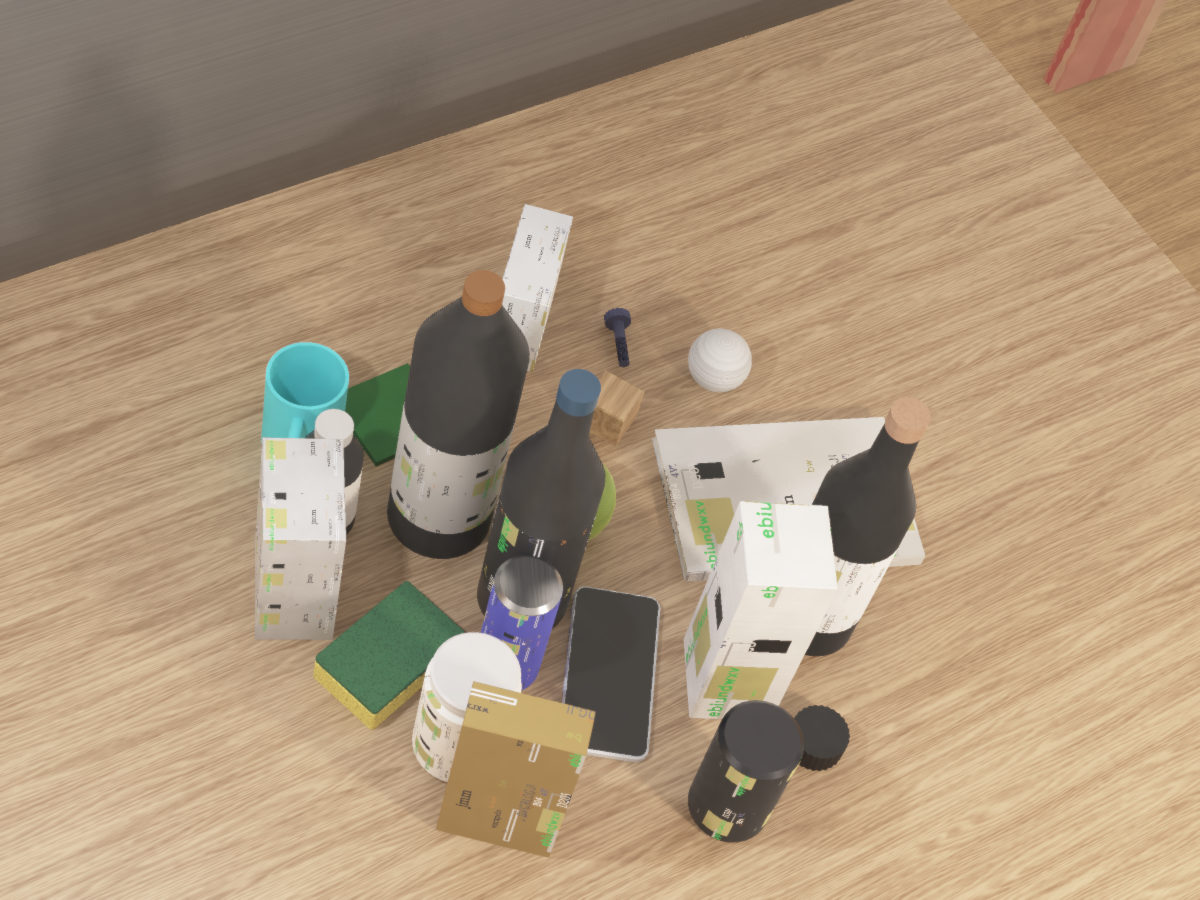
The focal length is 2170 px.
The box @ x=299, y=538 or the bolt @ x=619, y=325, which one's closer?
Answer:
The box.
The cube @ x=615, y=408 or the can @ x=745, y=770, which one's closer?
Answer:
The can.
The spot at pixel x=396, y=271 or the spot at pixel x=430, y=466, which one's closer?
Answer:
The spot at pixel x=430, y=466.
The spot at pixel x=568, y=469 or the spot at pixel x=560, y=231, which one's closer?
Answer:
The spot at pixel x=568, y=469.
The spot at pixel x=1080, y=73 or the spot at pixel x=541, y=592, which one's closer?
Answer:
The spot at pixel x=541, y=592.
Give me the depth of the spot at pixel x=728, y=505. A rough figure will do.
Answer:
6 ft.
